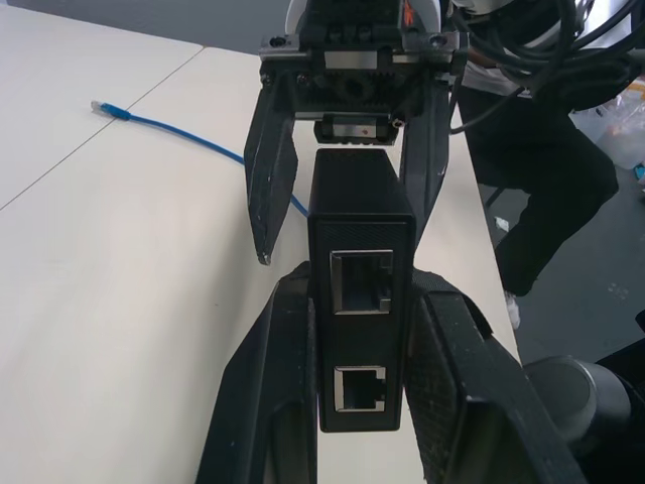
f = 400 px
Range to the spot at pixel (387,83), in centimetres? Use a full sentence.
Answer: The spot at pixel (387,83) has a depth from the camera of 14.6 cm.
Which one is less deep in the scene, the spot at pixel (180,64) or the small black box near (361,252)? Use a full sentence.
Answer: Between the small black box near (361,252) and the spot at pixel (180,64), the nearer to the camera turns out to be the small black box near (361,252).
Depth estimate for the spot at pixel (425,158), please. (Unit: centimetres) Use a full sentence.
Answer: The depth of the spot at pixel (425,158) is 12.4 cm.
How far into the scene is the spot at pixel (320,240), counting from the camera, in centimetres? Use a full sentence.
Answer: The spot at pixel (320,240) lies at roughly 7.5 cm from the camera.
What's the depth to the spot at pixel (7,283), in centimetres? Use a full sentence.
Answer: From where the picture was taken, the spot at pixel (7,283) is about 24.4 cm away.
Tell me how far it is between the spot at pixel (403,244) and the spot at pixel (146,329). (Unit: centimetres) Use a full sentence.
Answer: The 3D distance between the spot at pixel (403,244) and the spot at pixel (146,329) comes to 20.4 cm.
